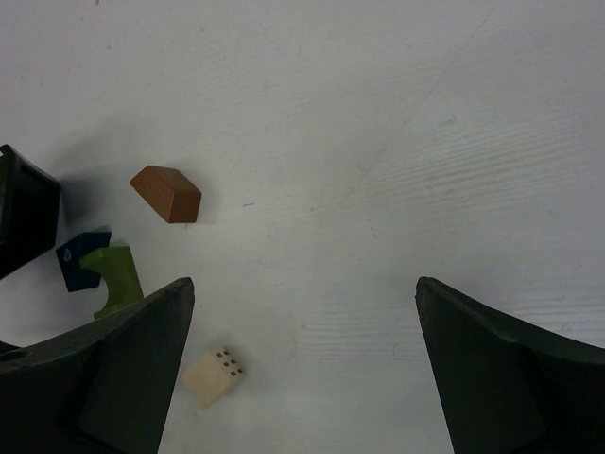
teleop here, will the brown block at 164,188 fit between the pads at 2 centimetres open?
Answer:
no
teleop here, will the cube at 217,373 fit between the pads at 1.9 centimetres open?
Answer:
no
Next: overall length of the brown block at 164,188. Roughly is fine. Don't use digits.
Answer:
five centimetres
